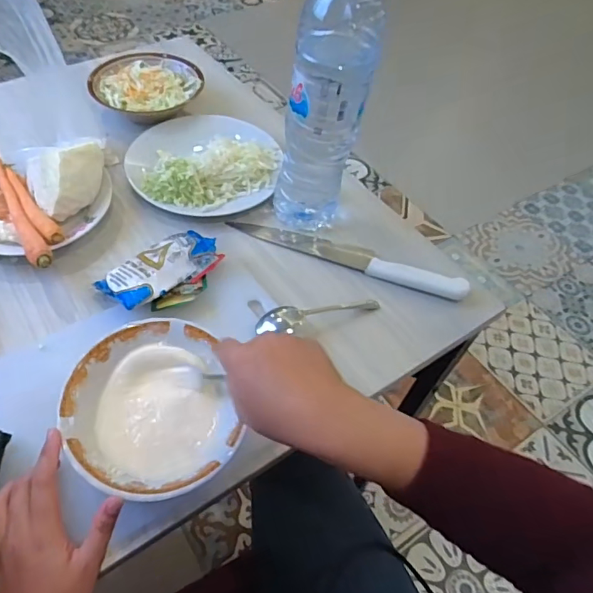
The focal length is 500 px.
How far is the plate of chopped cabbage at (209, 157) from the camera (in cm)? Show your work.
Edge pixels: (124, 165), (280, 165)
Real span parallel to the image plane ≈ 22.5 cm
Span in the image = 280 - 124 = 156 px
Distance = focal length · real span / span in the image = 500 · 22.5 / 156 = 72.1 cm
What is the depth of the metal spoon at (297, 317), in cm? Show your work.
Edge pixels: (260, 317), (378, 309)
Real span parallel to the image plane ≈ 13.8 cm
Span in the image = √((378 - 260)² + (317 - 309)²) = 118 px
Distance = focal length · real span / span in the image = 500 · 13.8 / 118 = 58.5 cm
